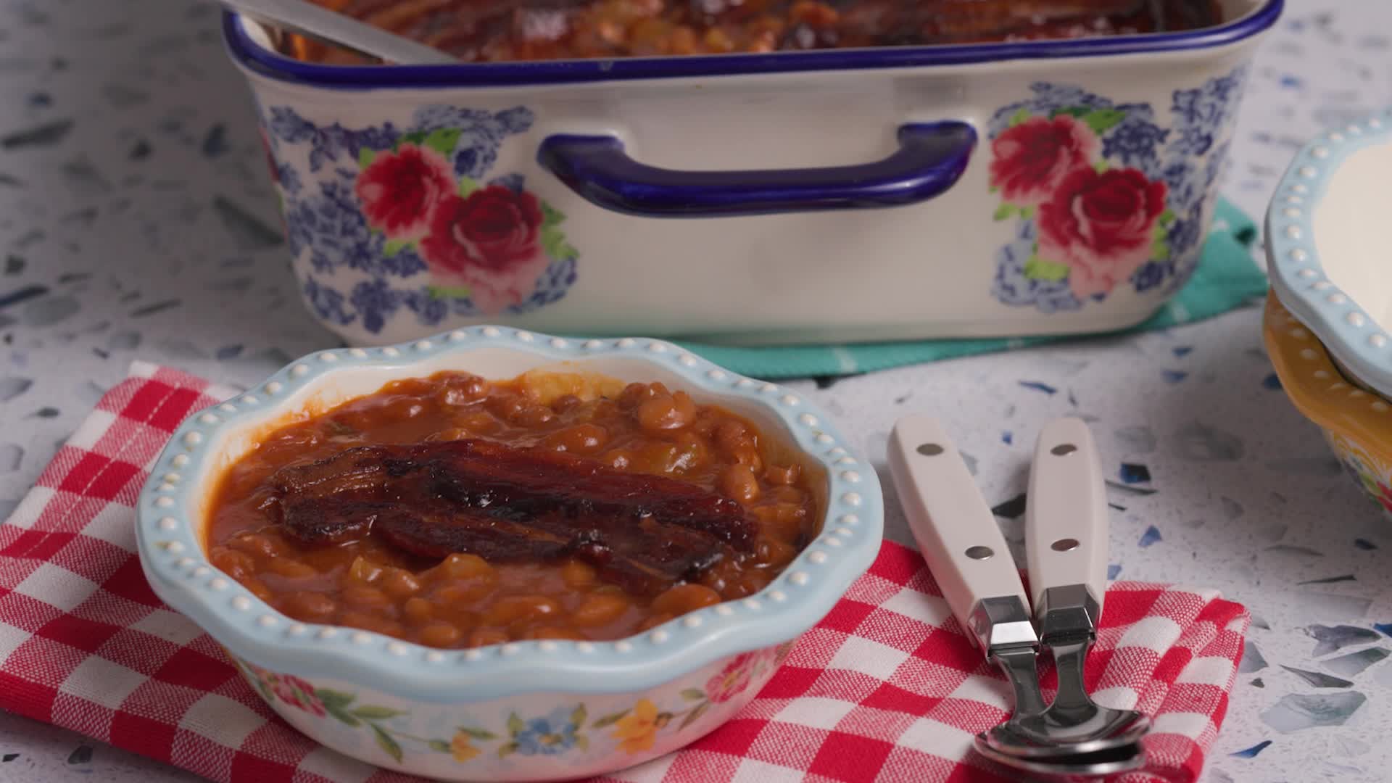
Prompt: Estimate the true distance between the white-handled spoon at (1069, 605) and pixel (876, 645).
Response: 4.8 cm.

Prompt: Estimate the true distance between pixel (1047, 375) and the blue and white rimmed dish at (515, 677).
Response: 27.1 cm.

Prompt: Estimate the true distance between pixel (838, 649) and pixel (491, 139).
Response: 18.7 cm.

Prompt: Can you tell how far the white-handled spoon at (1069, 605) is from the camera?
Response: 58.3 cm.

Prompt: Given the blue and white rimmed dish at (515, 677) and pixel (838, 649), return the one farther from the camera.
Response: Pixel (838, 649).

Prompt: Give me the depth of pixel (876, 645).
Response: 59.0 cm.

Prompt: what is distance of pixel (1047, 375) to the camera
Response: 72.7 cm.

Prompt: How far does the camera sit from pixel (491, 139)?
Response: 67.9 cm.

